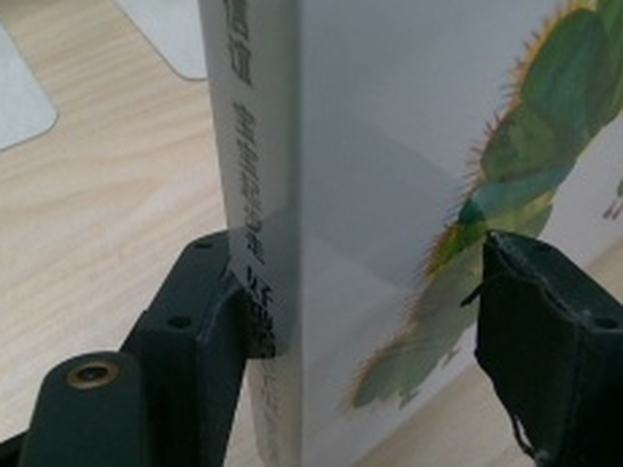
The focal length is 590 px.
**Question:** Depth to the surface at column 60, row 157, please. [cm] Leave out the unit.
**Answer:** 20.6

**Question:** Say whether the surface at column 206, row 325 is located less than 5 cm from the camera that shot this. Return a boolean.
**Answer:** false

**Question:** Distance, the surface at column 60, row 157 to the surface at column 206, row 325? [cm] Leave out the unit.
**Answer:** 15.6

**Question:** Depth-wise, which is further back, the surface at column 289, row 344 or the surface at column 562, row 198?
**Answer:** surface at column 562, row 198

**Question:** Which object lies further away from the lens, the surface at column 249, row 190 or the surface at column 244, row 419?
**Answer:** surface at column 244, row 419

**Question:** Find the distance between the surface at column 211, row 298 and the camera. [cm] Leave out the unit.
**Answer:** 8.0

**Question:** How far is the surface at column 289, row 344 away from the surface at column 211, row 298? [cm] Leave out the unit.
**Answer:** 1.2

